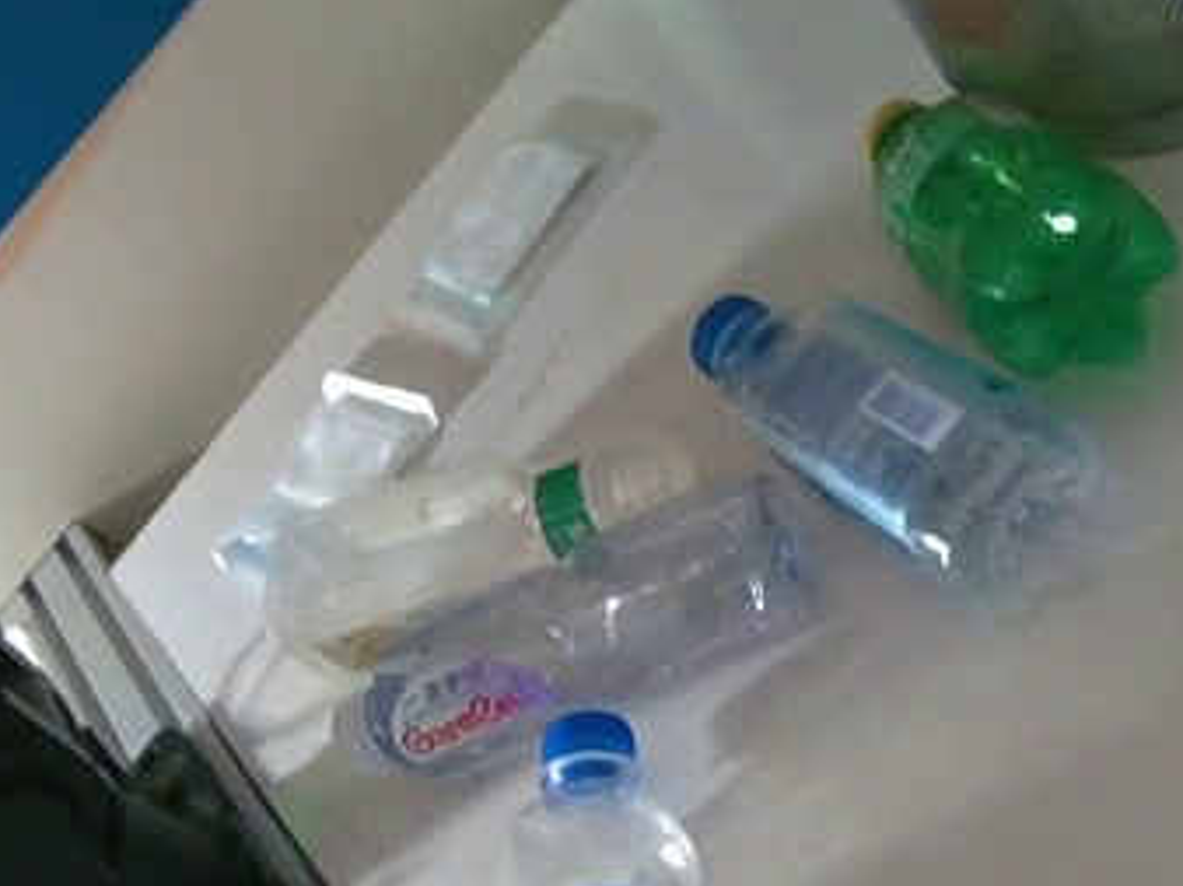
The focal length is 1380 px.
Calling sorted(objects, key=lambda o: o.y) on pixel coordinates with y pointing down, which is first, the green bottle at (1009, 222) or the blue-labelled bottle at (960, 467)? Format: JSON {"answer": "the green bottle"}
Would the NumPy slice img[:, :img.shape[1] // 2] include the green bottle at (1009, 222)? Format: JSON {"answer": "no"}
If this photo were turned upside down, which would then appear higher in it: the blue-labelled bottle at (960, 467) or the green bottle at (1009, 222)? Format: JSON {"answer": "the blue-labelled bottle"}
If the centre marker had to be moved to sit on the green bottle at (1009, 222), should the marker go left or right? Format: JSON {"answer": "right"}
